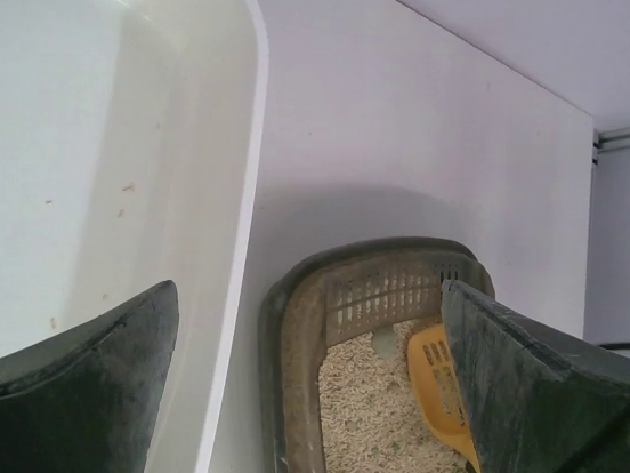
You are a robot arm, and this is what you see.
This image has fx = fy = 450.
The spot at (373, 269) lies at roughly 0.370 meters from the camera.
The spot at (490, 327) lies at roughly 0.109 meters from the camera.
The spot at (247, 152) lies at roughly 0.296 meters from the camera.
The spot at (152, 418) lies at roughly 0.124 meters from the camera.
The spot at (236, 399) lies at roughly 0.377 meters from the camera.
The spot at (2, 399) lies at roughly 0.066 meters from the camera.
